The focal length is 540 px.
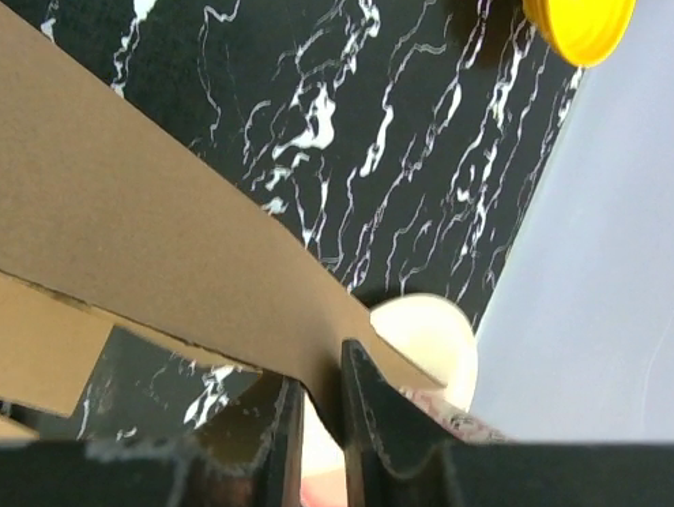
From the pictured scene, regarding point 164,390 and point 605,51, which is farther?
point 605,51

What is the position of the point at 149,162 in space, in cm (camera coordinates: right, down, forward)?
(-4.6, -2.2, 13.0)

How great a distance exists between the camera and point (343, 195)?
380mm

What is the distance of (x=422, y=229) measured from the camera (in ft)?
1.44

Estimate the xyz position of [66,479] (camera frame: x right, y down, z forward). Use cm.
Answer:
(-1.7, 1.4, 3.1)

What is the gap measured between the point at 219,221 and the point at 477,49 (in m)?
0.35

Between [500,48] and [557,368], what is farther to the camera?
[557,368]

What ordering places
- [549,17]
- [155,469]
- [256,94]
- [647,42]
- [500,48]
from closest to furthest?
[155,469]
[256,94]
[549,17]
[500,48]
[647,42]

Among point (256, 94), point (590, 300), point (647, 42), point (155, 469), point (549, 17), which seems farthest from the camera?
point (647, 42)

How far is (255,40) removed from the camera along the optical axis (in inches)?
12.33

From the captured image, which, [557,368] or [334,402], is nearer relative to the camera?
[334,402]

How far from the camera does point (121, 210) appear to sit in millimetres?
118

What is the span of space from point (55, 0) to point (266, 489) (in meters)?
0.27

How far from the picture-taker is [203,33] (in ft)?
0.96

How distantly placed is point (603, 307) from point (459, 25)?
287 millimetres

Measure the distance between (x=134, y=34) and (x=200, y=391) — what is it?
0.706ft

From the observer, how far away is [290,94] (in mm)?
336

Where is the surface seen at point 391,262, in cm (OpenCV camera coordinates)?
(4.3, 0.7, 42.4)

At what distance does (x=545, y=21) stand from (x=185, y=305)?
389 millimetres

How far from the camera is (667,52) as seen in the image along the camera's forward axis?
1.752ft

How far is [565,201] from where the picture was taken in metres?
0.55

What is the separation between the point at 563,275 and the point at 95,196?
507 mm

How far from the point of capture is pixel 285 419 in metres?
0.09
